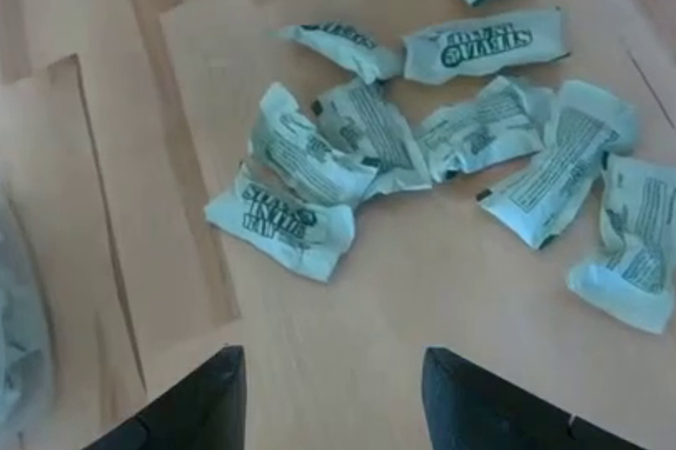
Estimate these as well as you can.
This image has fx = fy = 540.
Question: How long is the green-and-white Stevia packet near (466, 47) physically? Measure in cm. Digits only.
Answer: 5.7

